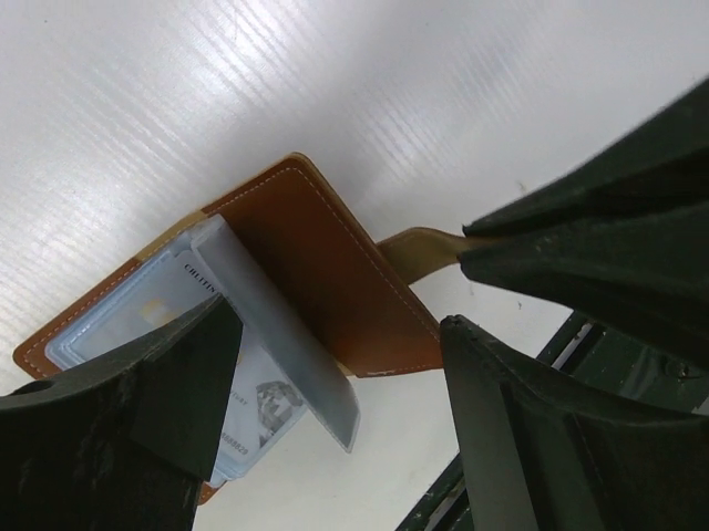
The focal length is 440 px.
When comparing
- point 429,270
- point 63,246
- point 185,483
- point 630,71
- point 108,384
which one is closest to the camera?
point 108,384

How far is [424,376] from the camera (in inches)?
9.29

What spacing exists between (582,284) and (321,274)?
0.281 feet

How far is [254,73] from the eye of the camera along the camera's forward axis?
0.176 m

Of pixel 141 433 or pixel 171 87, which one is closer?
pixel 141 433

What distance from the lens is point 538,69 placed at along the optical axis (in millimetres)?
223

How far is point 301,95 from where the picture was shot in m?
0.184

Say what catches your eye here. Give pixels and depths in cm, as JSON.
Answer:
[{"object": "pale printed card", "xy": [253, 407], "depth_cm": 19.1}]

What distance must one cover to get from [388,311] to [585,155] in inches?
6.64

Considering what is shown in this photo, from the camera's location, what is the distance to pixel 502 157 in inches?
8.89

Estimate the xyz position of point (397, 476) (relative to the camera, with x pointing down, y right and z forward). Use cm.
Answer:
(11.6, 2.2, 24.3)

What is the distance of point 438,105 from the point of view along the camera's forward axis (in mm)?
207

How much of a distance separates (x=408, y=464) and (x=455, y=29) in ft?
0.747

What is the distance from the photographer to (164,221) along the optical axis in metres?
0.175

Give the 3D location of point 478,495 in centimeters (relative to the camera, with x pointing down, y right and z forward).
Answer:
(5.5, 2.9, 10.5)

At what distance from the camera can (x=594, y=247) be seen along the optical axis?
0.278 feet

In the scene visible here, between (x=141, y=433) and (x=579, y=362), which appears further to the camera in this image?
(x=579, y=362)

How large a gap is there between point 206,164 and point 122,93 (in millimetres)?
38
